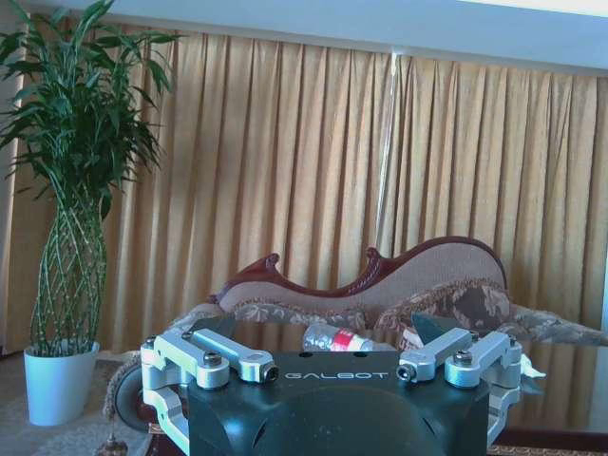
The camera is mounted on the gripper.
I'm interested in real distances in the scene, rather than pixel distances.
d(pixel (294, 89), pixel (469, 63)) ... 1.31 meters
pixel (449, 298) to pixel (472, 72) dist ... 1.81 meters
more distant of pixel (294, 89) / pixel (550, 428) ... pixel (294, 89)
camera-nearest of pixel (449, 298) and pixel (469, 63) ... pixel (449, 298)
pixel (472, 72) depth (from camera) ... 2.74 meters
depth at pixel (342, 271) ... 2.67 meters
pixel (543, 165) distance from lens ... 2.76 meters
